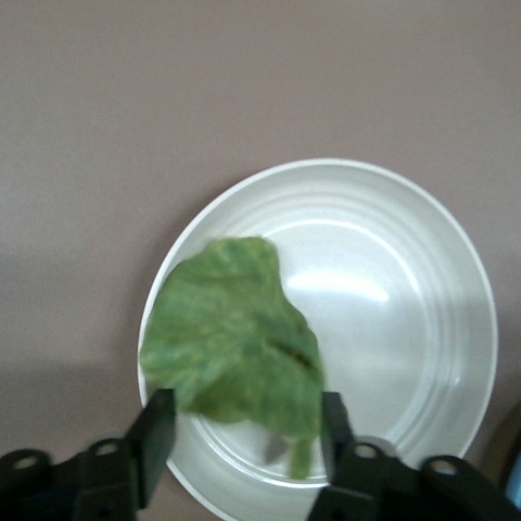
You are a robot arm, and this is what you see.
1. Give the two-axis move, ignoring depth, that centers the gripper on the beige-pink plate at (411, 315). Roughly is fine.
Just 0.09 m to the right and 0.03 m up.
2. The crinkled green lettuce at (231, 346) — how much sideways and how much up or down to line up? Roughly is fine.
Translate 0.01 m to the left and 0.02 m up.
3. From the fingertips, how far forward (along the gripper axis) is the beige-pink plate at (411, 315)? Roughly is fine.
0.08 m more.
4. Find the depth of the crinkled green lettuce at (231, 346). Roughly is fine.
0.19 m.
